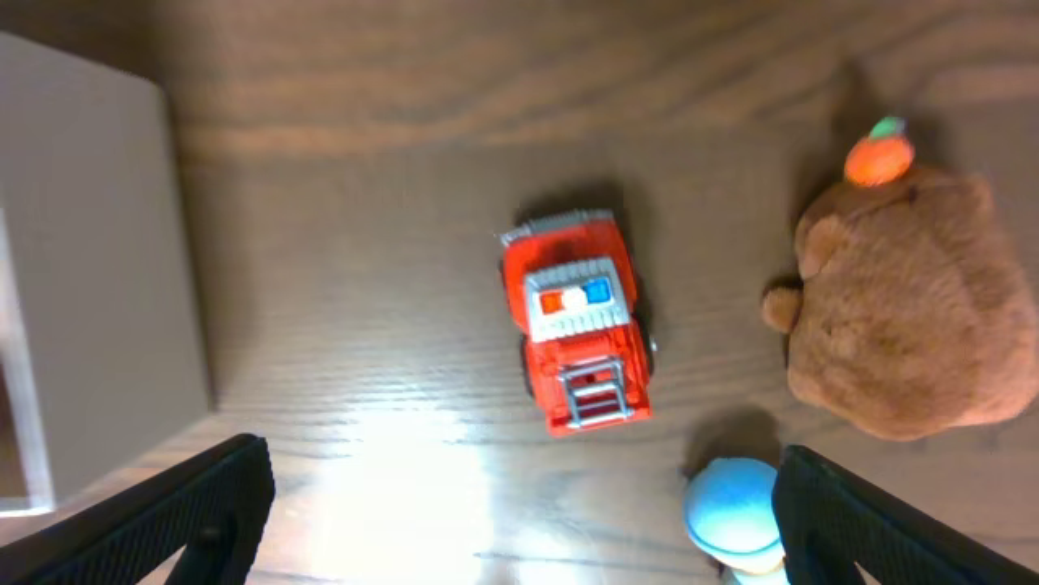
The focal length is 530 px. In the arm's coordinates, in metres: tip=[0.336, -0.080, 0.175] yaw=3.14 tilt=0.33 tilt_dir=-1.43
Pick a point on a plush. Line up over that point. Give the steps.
Plush: pixel (906, 319)
Going straight down, the gripper lands at: (530, 344)
Offset right in the picture ≈ 0.143 m
Offset up in the picture ≈ 0.013 m
Picture right, in the arm's axes = (cos(yaw), sin(yaw)) = (cos(3.14), sin(3.14)) = (-1.000, 0.002)
Picture up, in the arm's axes = (-sin(yaw), cos(yaw)) = (-0.002, -1.000)
Move = offset right × picture right + offset up × picture up = 0.143 × (-1.000, 0.002) + 0.013 × (-0.002, -1.000) = (-0.143, -0.013) m
Goal = tip + move = (0.336, -0.080) + (-0.143, -0.013) = (0.193, -0.093) m
Distance to move = √((-0.143)² + (-0.013)²) = 0.144 m
Lined up before moving (within 0.02 m)? 0.144 ≥ 0.02, so no
